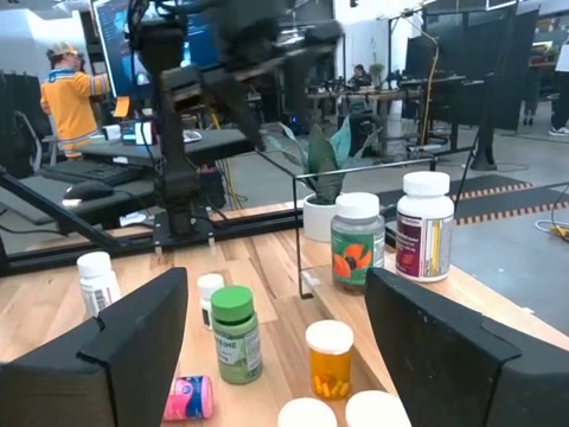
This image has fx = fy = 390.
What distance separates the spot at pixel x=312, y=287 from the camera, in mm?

around 506 mm

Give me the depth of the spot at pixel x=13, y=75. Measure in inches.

around 153.3 in

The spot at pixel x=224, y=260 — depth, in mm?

around 696 mm

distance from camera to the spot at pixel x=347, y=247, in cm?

around 46.0 cm

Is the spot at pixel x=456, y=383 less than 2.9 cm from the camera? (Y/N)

N

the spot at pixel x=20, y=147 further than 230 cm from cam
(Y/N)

Y

